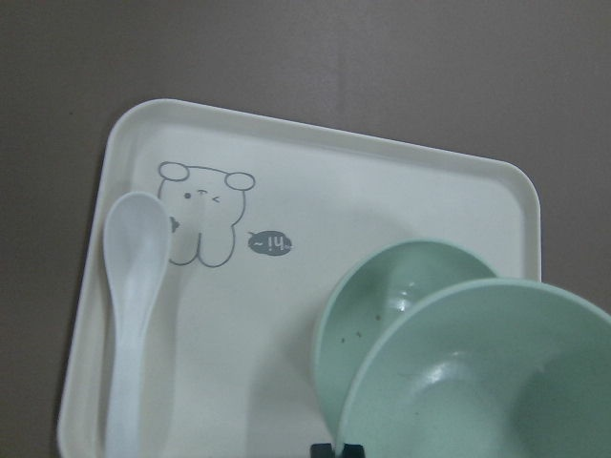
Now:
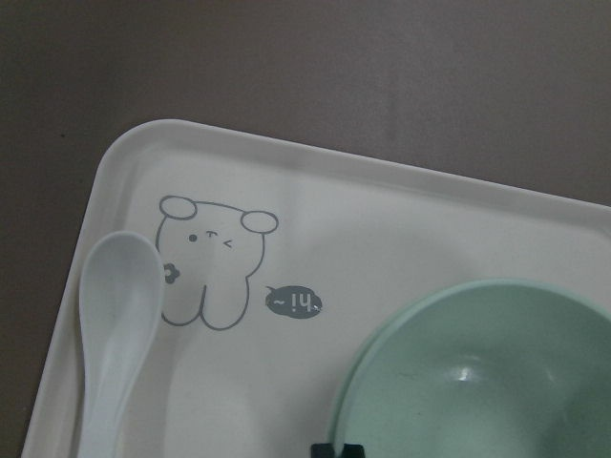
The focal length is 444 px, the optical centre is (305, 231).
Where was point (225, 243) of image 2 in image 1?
[214, 199]
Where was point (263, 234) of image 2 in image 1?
[243, 191]
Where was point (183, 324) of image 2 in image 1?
[185, 264]
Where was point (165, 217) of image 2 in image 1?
[164, 179]
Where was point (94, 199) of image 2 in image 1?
[105, 167]
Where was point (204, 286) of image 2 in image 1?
[199, 233]
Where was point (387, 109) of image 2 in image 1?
[337, 86]
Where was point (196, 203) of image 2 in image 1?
[188, 167]
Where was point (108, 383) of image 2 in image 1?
[133, 308]
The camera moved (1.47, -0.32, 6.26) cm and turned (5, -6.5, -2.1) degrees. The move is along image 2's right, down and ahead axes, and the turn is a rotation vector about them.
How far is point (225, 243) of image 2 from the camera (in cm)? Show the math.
In image 1: (214, 199)
Lens distortion: small
Corrected for the turn = (214, 199) rotated by (-5, 6.5, 2.1) degrees = (266, 236)
Parallax in x = 266 - 225 = 41 px
Pixels from centre = 266 - 305 = -39 px
Depth = (focal length × move right - pixels from centre × move ahead) / parallax = (444 × 1.47 - (-39) × 6.26) / 41 = (652.68 - (-244.14)) / 41 = 896.82 / 41 = 21.9 cm
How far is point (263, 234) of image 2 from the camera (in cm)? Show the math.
In image 1: (243, 191)
Lens distortion: small
Corrected for the turn = (243, 191) rotated by (-5, 6.5, 2.1) degrees = (295, 229)
Parallax in x = 295 - 263 = 32 px
Pixels from centre = 295 - 305 = -10 px
Depth = (focal length × move right - pixels from centre × move ahead) / parallax = (444 × 1.47 - (-10) × 6.26) / 32 = (652.68 - (-62.6)) / 32 = 715.28 / 32 = 22.4 cm
